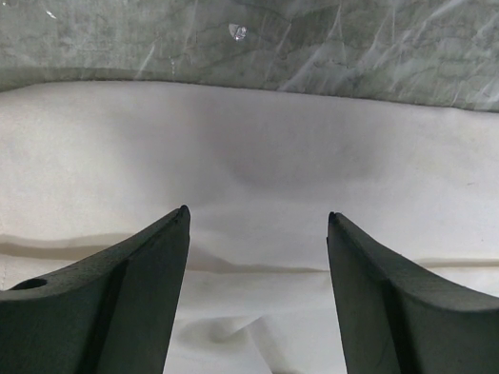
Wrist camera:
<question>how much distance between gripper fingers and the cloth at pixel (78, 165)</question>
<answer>0.082 metres away.</answer>
